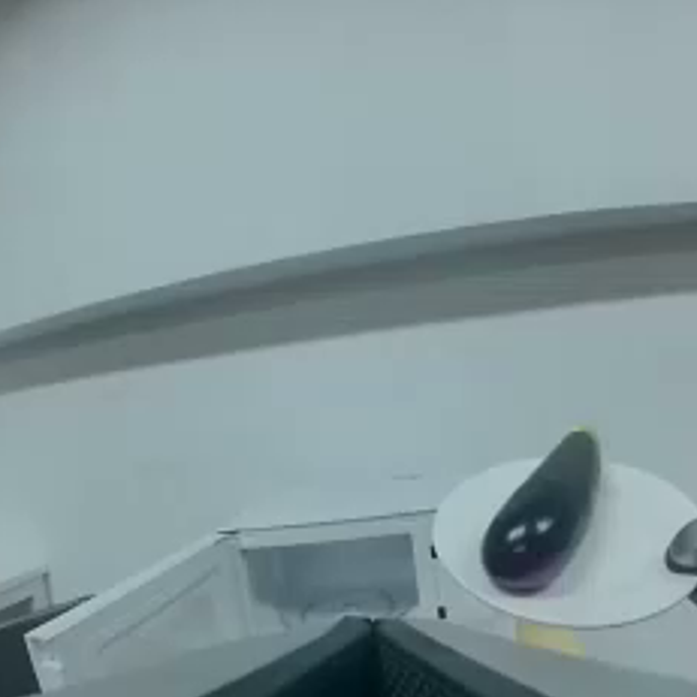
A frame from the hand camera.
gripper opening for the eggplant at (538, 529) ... 4.0 centimeters
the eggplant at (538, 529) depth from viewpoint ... 21.9 centimeters
